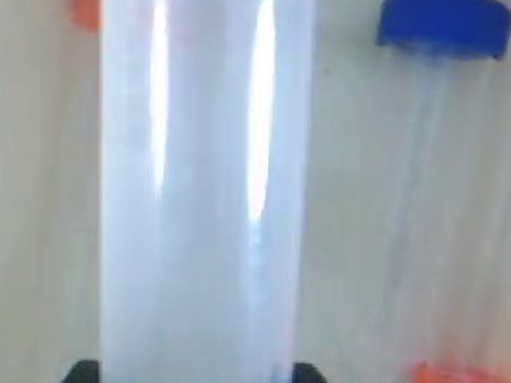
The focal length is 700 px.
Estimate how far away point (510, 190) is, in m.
0.214
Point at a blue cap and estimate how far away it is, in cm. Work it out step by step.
Pixel: (436, 22)
Opposite edges: (382, 13), (510, 32)
Span in pixels = √((510 - 382)² + (32 - 13)²) = 129 px
Real span ≈ 3.5 cm
Depth = focal length × real span / span in pixels = 700 × 3.5 / 129 = 19.0 cm
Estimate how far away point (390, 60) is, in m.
0.216
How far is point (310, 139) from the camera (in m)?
0.225
